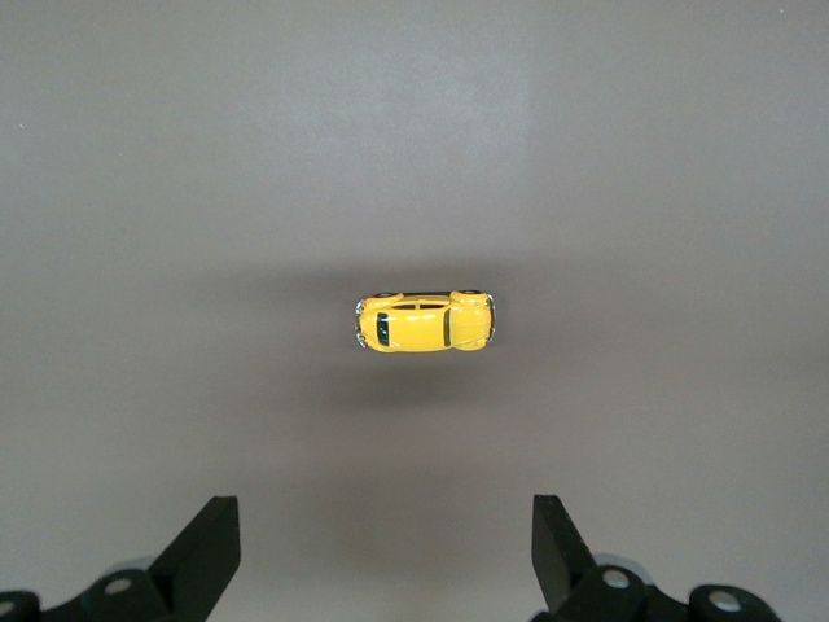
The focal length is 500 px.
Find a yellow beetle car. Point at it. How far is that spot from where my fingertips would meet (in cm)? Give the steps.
Where the fingertips would meet: at (386, 506), depth ≈ 16.4 cm
Yellow beetle car: at (424, 320), depth ≈ 38.2 cm
Forward = object depth − fingertip depth = 38.2 − 16.4 = 21.8 cm
Right of the fingertips ≈ 1.5 cm
Down from the fingertips ≈ -5.9 cm
Distance = √(forward² + right² + down²) = √(21.8² + 1.5² + (-5.9)²) = 22.6 cm
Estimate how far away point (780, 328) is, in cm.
42.8
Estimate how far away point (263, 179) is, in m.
0.387
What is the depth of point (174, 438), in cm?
43.8
